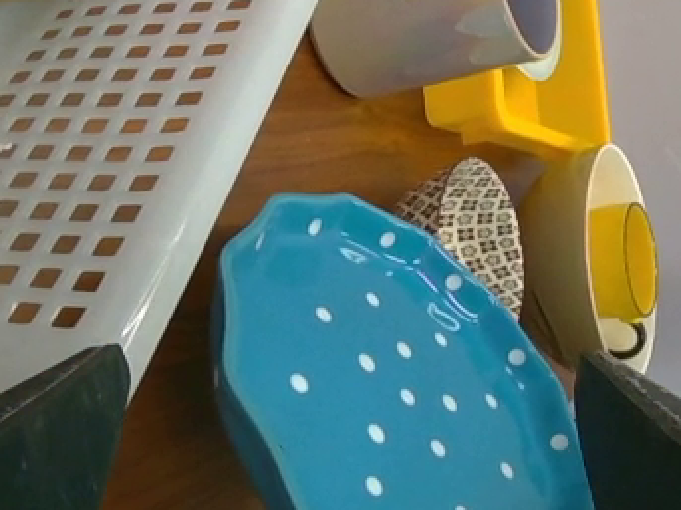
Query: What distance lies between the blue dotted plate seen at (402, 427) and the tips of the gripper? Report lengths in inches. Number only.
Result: 6.5
